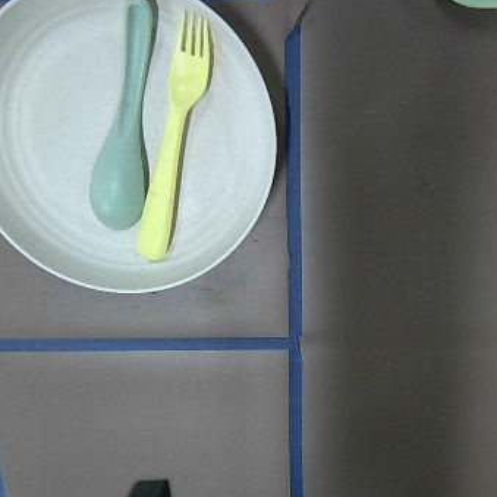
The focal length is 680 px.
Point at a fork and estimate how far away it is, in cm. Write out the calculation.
Pixel: (189, 75)
Opposite edges: (150, 259), (201, 16)
Span in the image = sqrt((201 - 150)**2 + (259 - 16)**2) = 248 px
Physical span ~ 16.2 cm
Depth = focal length * physical span / span in the image = 680 * 16.2 / 248 = 44.4 cm
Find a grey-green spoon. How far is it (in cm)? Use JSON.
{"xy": [118, 182], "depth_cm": 45.8}
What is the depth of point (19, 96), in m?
0.445
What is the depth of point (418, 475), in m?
0.538
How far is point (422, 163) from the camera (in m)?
0.460
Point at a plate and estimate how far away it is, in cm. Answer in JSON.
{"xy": [43, 71], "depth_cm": 44.2}
